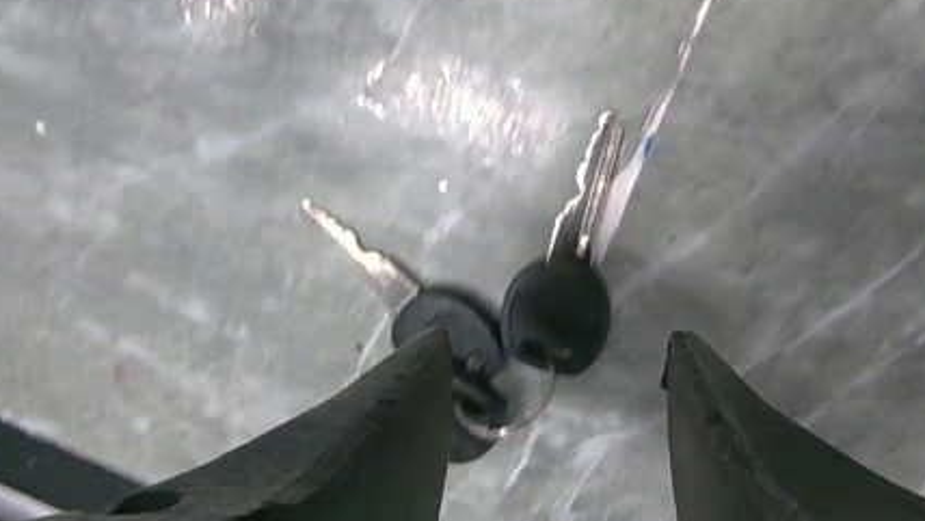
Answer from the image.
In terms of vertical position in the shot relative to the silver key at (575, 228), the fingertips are further down.
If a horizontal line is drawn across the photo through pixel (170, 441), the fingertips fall above it.
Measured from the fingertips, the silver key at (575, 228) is 3 centimetres away.
